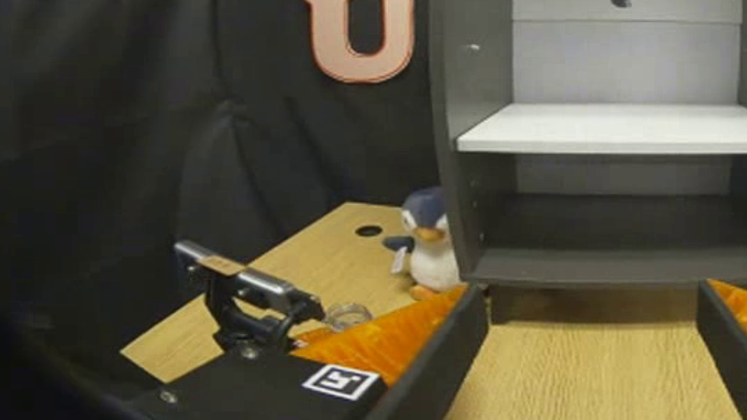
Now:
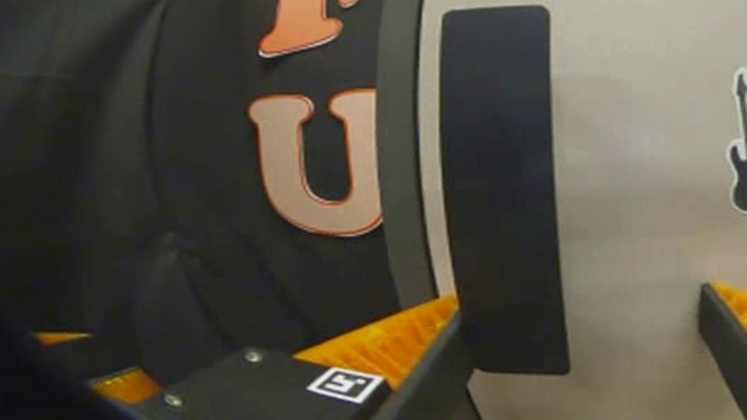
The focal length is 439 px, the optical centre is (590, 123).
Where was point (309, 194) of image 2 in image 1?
[350, 51]
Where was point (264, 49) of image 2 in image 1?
out of view
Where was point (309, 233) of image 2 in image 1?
[346, 83]
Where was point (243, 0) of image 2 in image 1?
out of view
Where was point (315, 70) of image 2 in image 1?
out of view
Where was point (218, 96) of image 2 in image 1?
out of view
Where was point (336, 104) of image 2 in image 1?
out of view
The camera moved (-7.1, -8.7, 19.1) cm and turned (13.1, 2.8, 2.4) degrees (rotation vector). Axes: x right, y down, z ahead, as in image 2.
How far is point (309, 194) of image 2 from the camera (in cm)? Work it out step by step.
In image 1: (350, 51)
Lens distortion: too large to triangulate
Depth ≈ 68.6 cm
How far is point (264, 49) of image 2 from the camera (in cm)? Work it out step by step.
In image 1: out of view, so can't triangulate
Depth ≈ 71.3 cm
